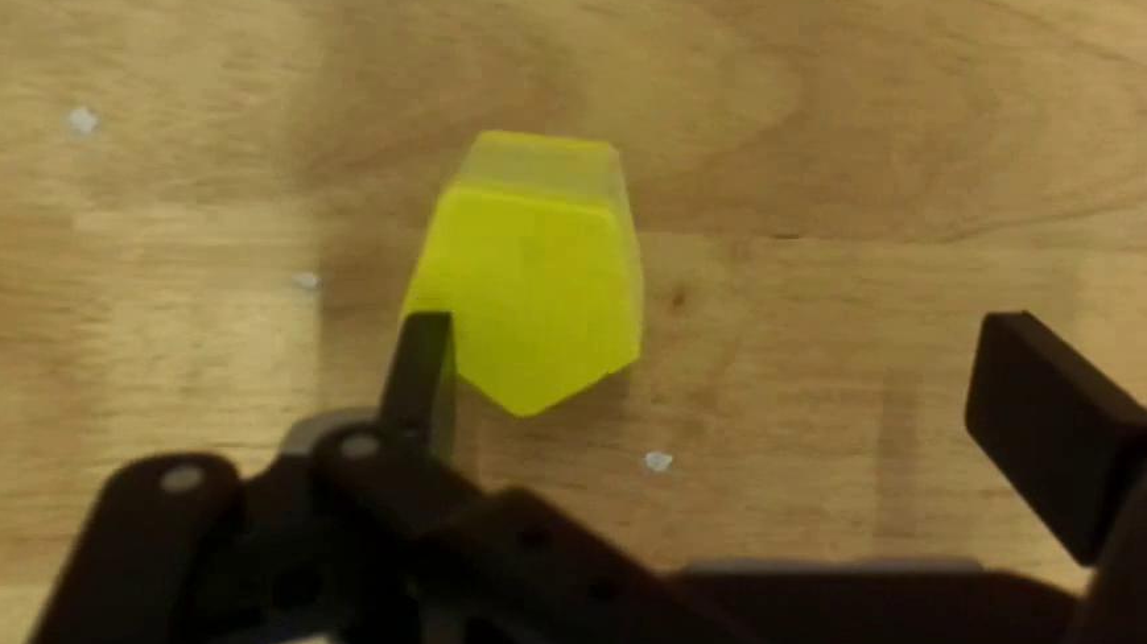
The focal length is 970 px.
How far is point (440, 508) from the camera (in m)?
0.099
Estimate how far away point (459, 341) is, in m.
0.159
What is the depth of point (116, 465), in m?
0.198
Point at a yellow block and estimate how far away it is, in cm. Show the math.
Location: (529, 250)
Edges: (415, 267), (642, 282)
Size in the image = sqrt((642 - 415)^2 + (282 - 267)^2) = 227 px
True size ≈ 3.7 cm
Depth = focal length * true size / size in the image = 970 * 3.7 / 227 = 15.8 cm
